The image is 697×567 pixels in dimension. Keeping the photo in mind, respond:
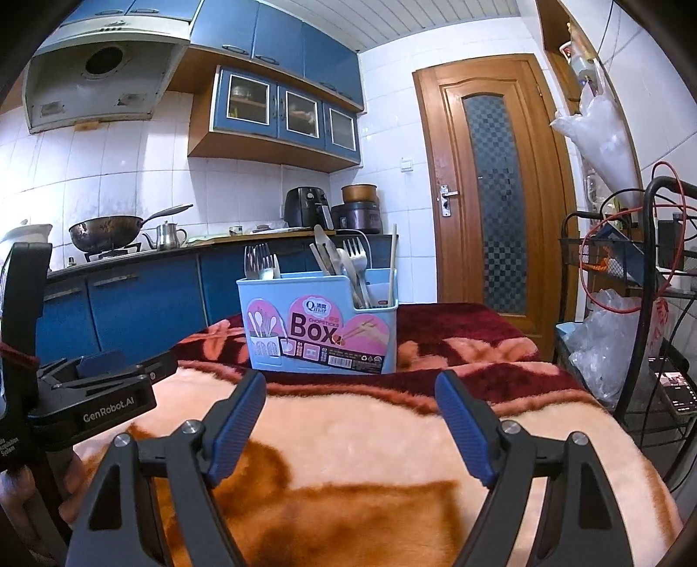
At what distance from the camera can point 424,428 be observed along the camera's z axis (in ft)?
0.605

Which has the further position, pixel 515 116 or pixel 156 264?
pixel 515 116

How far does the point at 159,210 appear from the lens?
982 mm

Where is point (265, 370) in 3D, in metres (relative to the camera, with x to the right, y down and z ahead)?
(-0.103, 0.083, 0.310)

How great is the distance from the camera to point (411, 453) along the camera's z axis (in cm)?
16.1

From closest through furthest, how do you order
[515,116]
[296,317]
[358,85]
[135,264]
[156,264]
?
[296,317] → [135,264] → [156,264] → [515,116] → [358,85]

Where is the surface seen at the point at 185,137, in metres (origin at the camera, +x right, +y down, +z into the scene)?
(-0.856, -0.863, 1.001)

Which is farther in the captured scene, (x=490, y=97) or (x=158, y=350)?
(x=490, y=97)

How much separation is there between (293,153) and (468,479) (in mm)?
1613

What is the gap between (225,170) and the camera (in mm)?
1227

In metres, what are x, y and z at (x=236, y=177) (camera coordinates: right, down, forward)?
(-0.634, -0.705, 1.288)

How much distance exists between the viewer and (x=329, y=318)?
282mm

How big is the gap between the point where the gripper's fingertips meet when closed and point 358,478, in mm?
75

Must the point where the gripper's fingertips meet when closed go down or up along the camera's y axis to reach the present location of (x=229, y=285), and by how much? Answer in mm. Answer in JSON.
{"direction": "up", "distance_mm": 94}

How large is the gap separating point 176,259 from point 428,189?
4.547 ft

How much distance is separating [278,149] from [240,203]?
36.7 centimetres

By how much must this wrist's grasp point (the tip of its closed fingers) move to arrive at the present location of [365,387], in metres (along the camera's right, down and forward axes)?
(0.015, 0.047, 0.127)

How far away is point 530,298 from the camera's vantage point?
121.1 centimetres

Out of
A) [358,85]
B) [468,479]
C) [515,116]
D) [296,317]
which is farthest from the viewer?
[358,85]

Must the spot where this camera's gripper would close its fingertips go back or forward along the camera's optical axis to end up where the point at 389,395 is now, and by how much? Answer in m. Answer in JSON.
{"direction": "forward", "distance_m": 0.108}

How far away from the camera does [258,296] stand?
0.296m

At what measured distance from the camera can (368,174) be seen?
1.678 meters

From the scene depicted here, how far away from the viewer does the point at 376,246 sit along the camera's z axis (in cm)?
152.6

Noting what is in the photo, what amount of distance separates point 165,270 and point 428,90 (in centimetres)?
166.0

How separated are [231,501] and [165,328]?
0.731 metres

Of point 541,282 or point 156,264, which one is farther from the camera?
point 541,282

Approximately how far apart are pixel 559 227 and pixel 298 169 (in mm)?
1640
